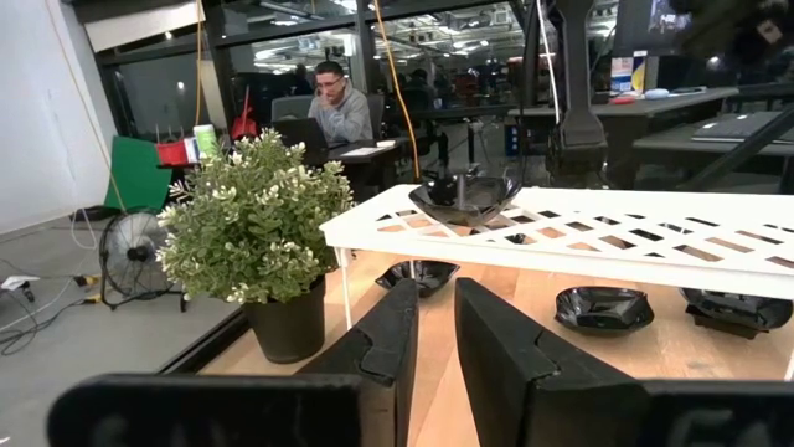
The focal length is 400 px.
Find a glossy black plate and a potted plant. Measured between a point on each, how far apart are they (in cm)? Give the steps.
Glossy black plate: pixel (599, 311), depth ≈ 39.0 cm
Potted plant: pixel (243, 252), depth ≈ 31.1 cm
Offset in the image plane ≈ 32.2 cm
Depth offset = 39.0 − 31.1 = 7.9 cm
Total distance = √(offset in the image plane² + depth offset²) = √(32.2² + 7.9²) = 33.2 cm
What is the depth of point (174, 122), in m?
4.200
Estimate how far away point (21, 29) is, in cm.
343.6
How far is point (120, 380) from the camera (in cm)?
3.4
